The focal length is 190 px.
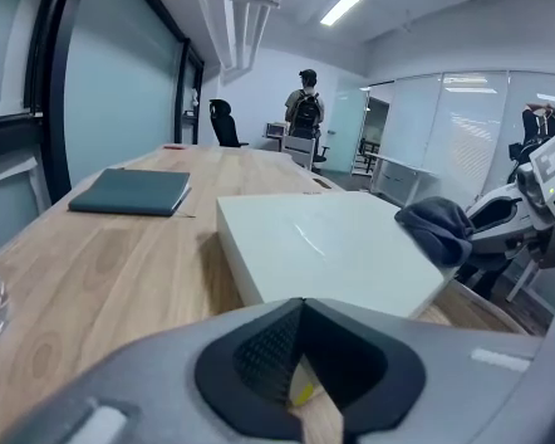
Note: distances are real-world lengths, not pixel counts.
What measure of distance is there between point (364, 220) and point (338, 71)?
4710mm

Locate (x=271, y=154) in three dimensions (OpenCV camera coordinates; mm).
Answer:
(-40, -410, 1108)

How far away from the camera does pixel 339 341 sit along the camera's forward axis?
77 millimetres

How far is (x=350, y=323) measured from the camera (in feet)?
0.25

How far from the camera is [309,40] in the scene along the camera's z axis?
9.670 feet

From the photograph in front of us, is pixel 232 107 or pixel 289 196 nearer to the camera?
pixel 289 196

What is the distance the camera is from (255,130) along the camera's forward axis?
11.816 feet

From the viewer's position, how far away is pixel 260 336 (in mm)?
75

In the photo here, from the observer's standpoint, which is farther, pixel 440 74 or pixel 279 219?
pixel 440 74

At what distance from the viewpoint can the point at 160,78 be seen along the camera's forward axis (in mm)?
1304

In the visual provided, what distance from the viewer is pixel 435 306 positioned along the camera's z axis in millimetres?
187

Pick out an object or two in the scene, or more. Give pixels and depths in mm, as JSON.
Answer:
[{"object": "cloth", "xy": [437, 227], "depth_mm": 191}]

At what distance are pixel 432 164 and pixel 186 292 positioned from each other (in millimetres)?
3386

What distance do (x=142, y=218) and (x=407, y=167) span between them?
319.5cm

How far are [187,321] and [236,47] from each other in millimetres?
3378

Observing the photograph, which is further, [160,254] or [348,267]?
[160,254]

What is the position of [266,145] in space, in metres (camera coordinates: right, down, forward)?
(-0.245, -1.589, 3.766)

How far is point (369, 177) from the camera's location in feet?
14.53
